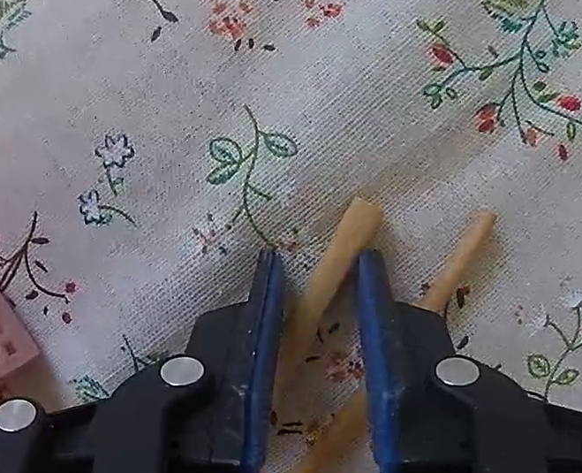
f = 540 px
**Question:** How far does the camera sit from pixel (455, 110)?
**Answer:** about 12 centimeters

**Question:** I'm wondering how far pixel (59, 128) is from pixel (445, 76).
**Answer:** about 10 centimeters

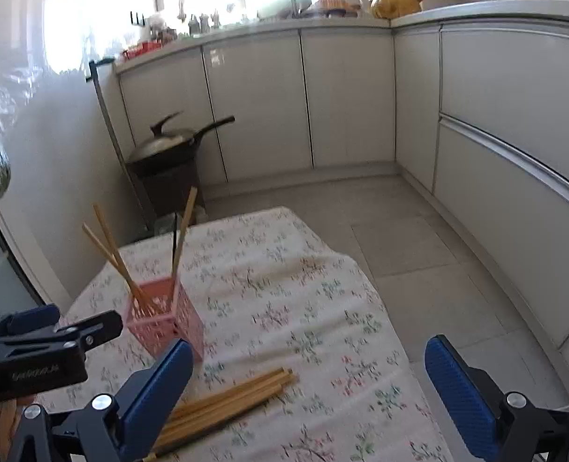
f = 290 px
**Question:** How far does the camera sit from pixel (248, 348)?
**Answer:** about 36 centimeters

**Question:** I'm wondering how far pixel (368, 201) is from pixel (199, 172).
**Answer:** about 78 centimeters

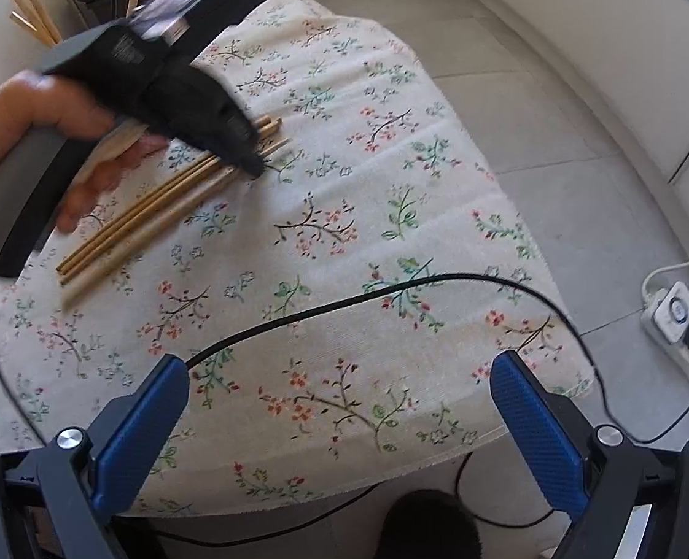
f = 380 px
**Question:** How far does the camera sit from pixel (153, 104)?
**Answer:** about 15 centimeters

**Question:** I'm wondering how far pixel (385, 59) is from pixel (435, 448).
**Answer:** about 35 centimeters

